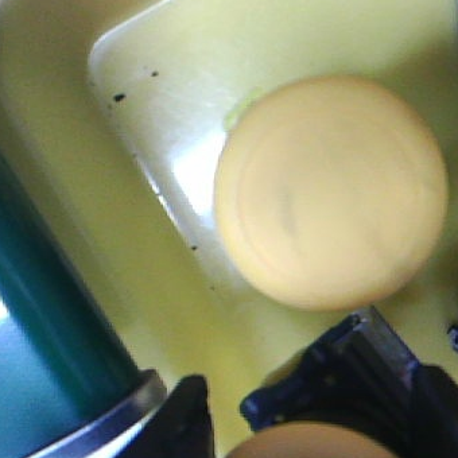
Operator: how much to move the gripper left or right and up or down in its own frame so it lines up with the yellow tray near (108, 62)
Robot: left 6 cm, then up 5 cm
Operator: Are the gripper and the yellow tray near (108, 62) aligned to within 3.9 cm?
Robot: no
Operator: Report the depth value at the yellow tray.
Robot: 18 cm
